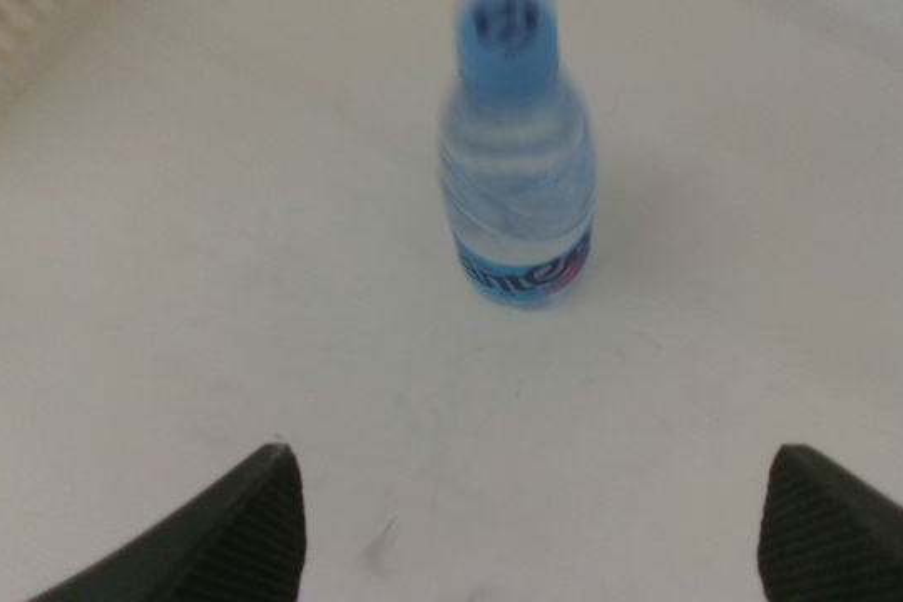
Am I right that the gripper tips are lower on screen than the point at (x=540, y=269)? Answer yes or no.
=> yes
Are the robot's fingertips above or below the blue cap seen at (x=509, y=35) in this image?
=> below
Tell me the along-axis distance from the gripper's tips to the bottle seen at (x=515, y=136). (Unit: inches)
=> approximately 6.3 in
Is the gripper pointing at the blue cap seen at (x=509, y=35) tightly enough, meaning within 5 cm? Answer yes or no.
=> no
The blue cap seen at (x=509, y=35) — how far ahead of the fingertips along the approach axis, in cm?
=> approximately 14.2 cm
